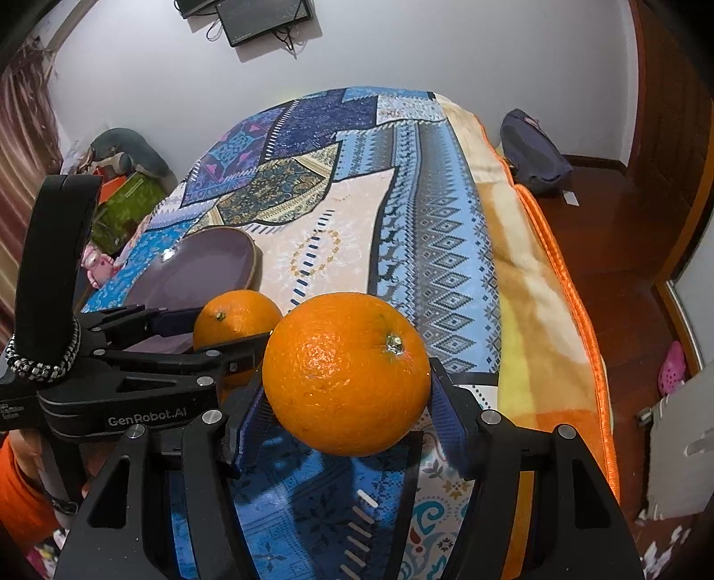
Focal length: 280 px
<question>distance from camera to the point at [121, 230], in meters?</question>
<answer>That's 1.146 meters.</answer>
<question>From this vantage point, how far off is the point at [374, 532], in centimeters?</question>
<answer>Maybe 10.4 centimeters.</answer>
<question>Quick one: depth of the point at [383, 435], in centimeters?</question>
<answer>The camera is 8.2 centimeters from the point at [383, 435].</answer>
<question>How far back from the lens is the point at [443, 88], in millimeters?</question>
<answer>Approximately 1004 millimeters.</answer>
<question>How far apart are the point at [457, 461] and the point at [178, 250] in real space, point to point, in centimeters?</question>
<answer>Close to 37.5 centimeters.</answer>
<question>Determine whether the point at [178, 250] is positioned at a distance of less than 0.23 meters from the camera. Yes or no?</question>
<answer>no</answer>
